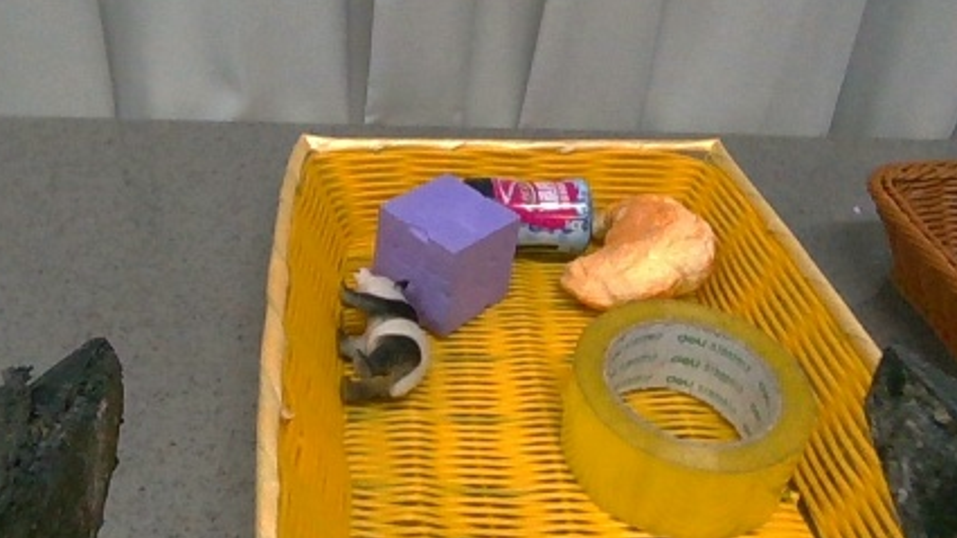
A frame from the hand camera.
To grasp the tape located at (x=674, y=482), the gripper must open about 10 cm.
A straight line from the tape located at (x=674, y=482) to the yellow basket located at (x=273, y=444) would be 17 cm long.
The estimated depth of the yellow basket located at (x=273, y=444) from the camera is 35 cm.
